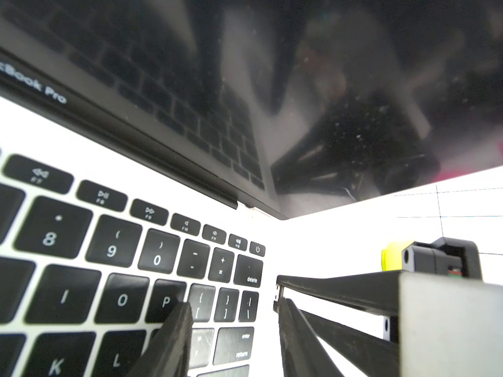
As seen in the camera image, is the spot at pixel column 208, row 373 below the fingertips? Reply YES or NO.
YES.
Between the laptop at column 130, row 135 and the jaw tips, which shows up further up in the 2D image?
The laptop at column 130, row 135 is further up in the 2D image.
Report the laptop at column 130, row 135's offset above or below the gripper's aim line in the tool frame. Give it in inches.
You'd move 2.7 inches up.
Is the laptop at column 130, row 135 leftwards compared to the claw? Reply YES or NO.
YES
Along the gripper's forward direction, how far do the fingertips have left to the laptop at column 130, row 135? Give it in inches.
Looks like 0.8 inches.
